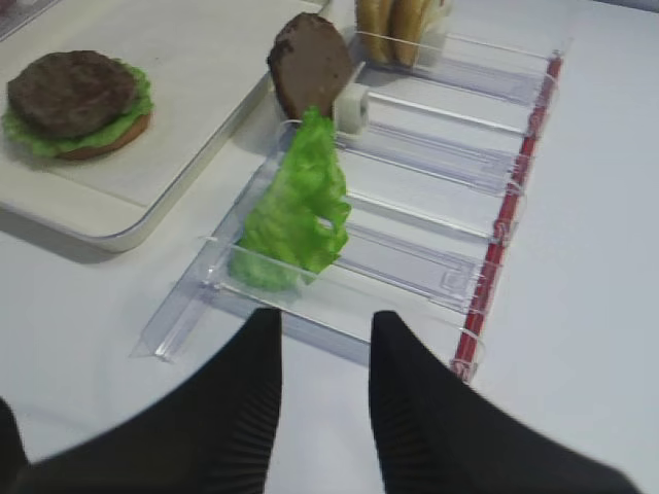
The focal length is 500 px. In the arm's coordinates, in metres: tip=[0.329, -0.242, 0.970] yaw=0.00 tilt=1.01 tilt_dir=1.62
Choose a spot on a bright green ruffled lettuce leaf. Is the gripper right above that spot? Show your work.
Bright green ruffled lettuce leaf: pixel (296, 223)
Where the gripper would land: (355, 476)
Error right in the image ~ -0.029 m
Error up in the image ~ 0.127 m
Image right, in the arm's axes = (cos(yaw), sin(yaw)) = (cos(0.00), sin(0.00)) = (1.000, 0.000)
Image up, in the arm's axes = (-sin(yaw), cos(yaw)) = (0.000, 1.000)
Move = error right * image right + error up * image up = -0.029 * (1.000, 0.000) + 0.127 * (0.000, 1.000) = (-0.029, 0.127) m
New position = tip + move = (0.329, -0.242) + (-0.029, 0.127) = (0.300, -0.115) m
Distance to move = sqrt((-0.029)**2 + 0.127**2) = 0.130 m
Lined up (within 0.02 m)? 0.130 >= 0.02, so no
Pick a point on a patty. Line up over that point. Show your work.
Patty: pixel (67, 95)
Where the gripper would land: (355, 476)
Error right in the image ~ -0.210 m
Error up in the image ~ 0.261 m
Image right, in the arm's axes = (cos(yaw), sin(yaw)) = (cos(0.00), sin(0.00)) = (1.000, 0.000)
Image up, in the arm's axes = (-sin(yaw), cos(yaw)) = (0.000, 1.000)
Move = error right * image right + error up * image up = -0.210 * (1.000, 0.000) + 0.261 * (0.000, 1.000) = (-0.210, 0.261) m
New position = tip + move = (0.329, -0.242) + (-0.210, 0.261) = (0.119, 0.019) m
Distance to move = sqrt((-0.210)**2 + 0.261**2) = 0.335 m
Lined up to begin with (within 0.02 m)? 0.335 >= 0.02, so no
